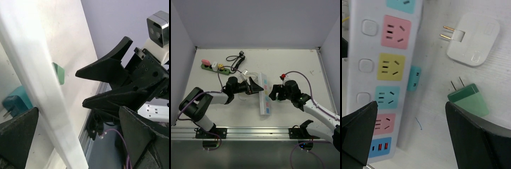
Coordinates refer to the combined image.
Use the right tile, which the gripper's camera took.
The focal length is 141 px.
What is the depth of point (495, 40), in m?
0.179
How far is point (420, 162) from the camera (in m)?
0.246
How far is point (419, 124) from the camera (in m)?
0.243
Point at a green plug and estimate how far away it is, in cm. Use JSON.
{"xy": [468, 101], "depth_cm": 18.6}
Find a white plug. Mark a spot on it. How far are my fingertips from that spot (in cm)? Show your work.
Where the fingertips would meet: at (411, 105), depth ≈ 14.9 cm
White plug: at (474, 38), depth ≈ 18.8 cm
Forward = object depth − fingertip depth = 18.8 − 14.9 = 3.9 cm
Right of the fingertips ≈ 8.4 cm
Down from the fingertips ≈ -8.4 cm
Total distance = √(forward² + right² + down²) = √(3.9² + 8.4² + (-8.4)²) = 12.5 cm
